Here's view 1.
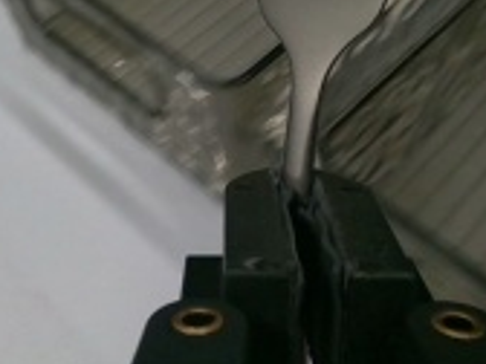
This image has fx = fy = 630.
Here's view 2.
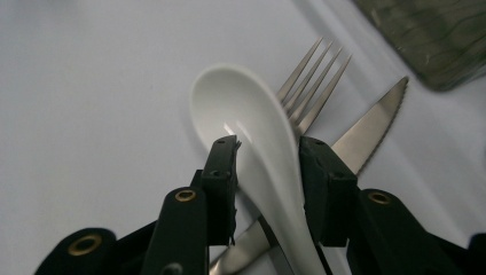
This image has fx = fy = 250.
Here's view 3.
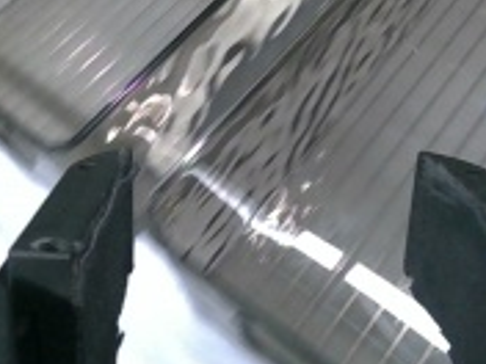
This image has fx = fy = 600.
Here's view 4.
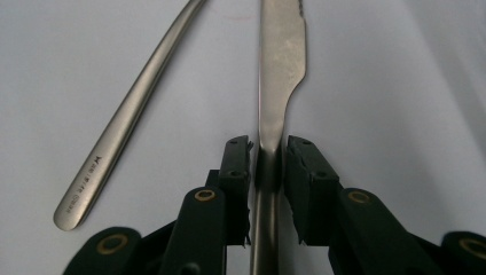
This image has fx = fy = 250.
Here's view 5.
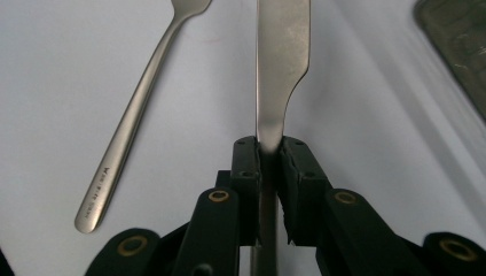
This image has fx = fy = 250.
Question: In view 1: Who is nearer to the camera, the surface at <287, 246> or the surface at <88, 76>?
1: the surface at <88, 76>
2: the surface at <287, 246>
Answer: 2

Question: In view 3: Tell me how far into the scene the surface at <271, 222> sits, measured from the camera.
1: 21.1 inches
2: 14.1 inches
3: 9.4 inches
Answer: 3

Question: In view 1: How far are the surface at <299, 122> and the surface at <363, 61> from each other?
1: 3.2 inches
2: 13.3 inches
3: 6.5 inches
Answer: 3

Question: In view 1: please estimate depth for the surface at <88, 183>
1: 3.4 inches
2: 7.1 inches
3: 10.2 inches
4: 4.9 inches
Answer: 3

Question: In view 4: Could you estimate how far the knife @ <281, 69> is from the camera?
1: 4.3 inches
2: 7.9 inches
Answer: 1

